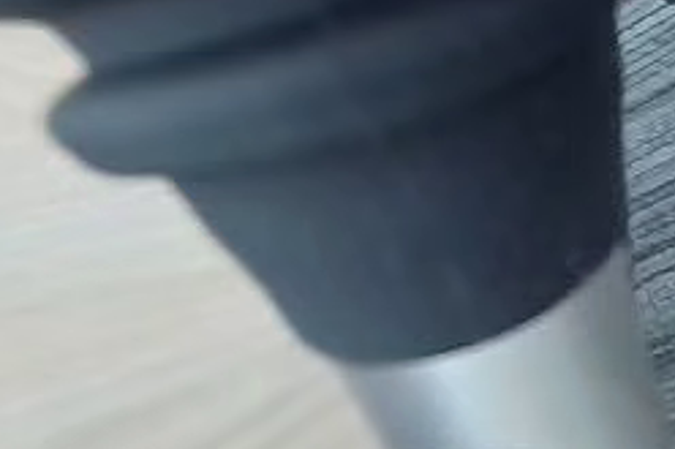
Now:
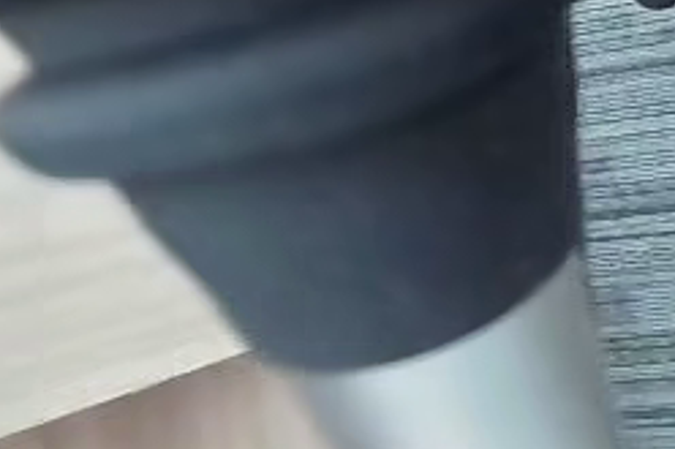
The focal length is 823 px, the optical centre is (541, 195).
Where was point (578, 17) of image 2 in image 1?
[630, 45]
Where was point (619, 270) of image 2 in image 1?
out of view
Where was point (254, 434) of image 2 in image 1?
out of view
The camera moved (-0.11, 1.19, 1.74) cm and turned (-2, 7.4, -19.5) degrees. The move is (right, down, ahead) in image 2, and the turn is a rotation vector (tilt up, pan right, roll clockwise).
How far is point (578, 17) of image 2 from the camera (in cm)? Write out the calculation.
Same point in image 1: (630, 45)
Lens distortion: small
Corrected for the turn = (630, 45) rotated by (2, -7.4, 19.5) degrees = (575, 38)
Disparity in y = 38 − 17 = 21 px
Pixels from centre = 38 − 195 = -157 px
Depth = (focal length × move down − pixels from centre × move ahead) / disparity = (823 × 1.19 − (-157) × 1.74) / 21 = (979.37 − (-273.18)) / 21 = 1252.55 / 21 = 59.6 cm
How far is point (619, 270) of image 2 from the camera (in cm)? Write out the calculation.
Same point in image 1: out of view, so can't triangulate
Depth ≈ 59.7 cm
